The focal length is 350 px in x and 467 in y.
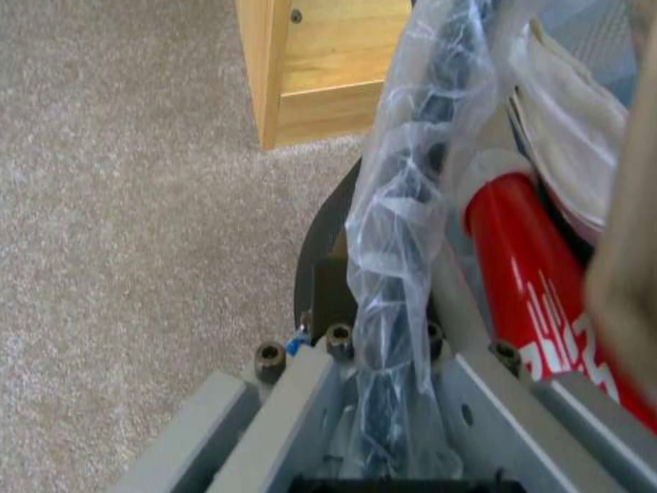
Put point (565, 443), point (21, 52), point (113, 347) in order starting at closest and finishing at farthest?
point (565, 443)
point (113, 347)
point (21, 52)

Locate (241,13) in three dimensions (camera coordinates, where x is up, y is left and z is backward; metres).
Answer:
(0.225, 0.112, -0.454)

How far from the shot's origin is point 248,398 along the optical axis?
0.09 meters

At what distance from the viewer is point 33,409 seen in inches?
13.51

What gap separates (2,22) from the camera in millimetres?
411

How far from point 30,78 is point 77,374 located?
264 millimetres

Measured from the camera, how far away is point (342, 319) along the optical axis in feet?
0.37

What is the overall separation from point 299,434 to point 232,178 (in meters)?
0.39

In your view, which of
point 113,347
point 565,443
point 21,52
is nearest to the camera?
point 565,443

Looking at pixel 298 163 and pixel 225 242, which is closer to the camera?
pixel 225 242

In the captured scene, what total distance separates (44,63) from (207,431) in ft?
1.63

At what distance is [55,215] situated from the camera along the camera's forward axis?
38.2cm

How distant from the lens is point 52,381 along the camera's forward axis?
1.152 feet

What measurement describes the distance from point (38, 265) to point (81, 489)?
0.18 m

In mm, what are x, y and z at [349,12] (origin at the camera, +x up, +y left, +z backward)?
(239, -28, -482)

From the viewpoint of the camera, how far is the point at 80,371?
14.11 inches

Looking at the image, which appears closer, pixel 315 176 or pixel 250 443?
pixel 250 443

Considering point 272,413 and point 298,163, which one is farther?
point 298,163

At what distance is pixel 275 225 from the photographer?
17.22 inches

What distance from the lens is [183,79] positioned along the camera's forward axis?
1.467ft

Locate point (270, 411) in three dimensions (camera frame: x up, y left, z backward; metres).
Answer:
(-0.027, 0.013, -0.077)

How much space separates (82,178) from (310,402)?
42.7cm

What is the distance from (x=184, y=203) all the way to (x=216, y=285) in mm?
83
